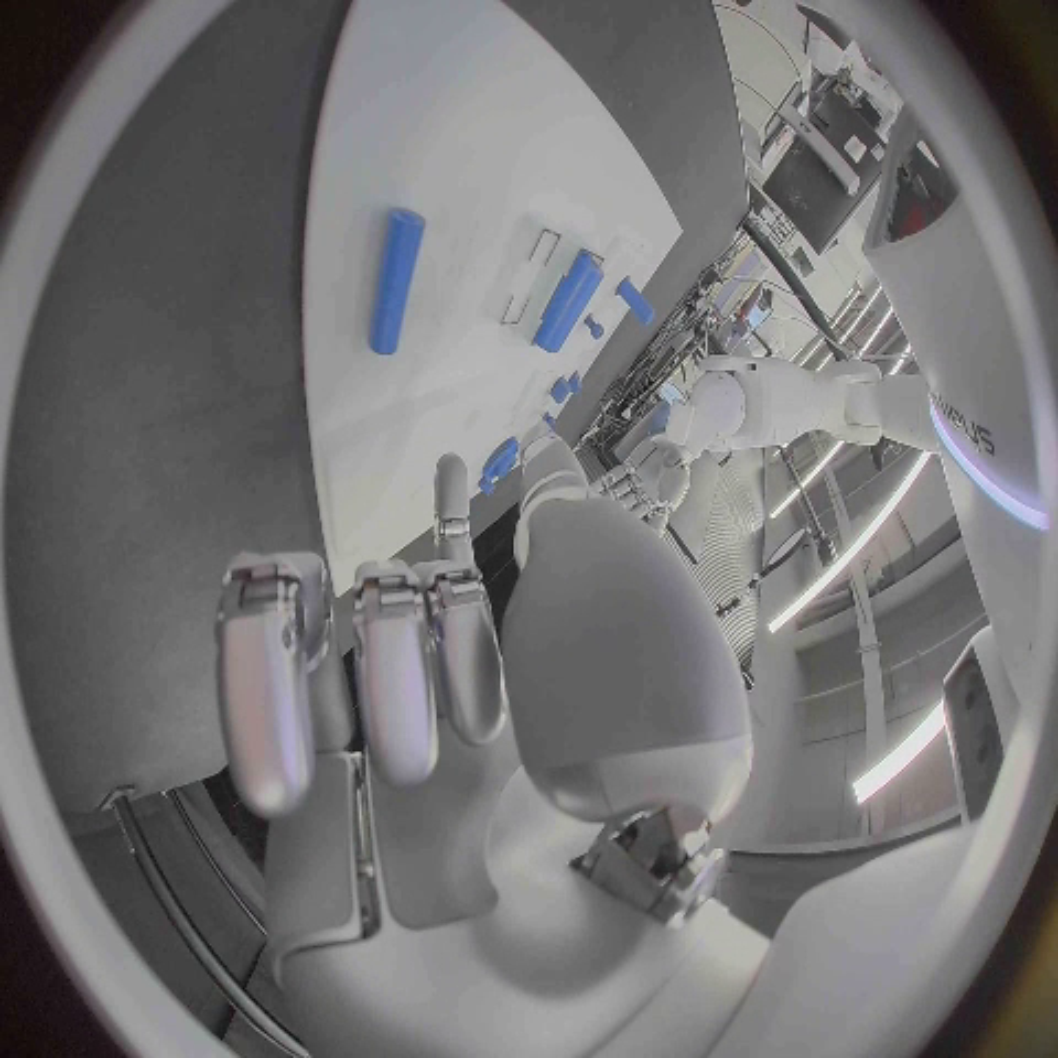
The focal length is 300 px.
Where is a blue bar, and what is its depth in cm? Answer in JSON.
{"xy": [583, 281], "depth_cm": 16.7}
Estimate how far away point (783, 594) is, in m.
2.463
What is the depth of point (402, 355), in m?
0.149
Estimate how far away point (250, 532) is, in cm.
14.3
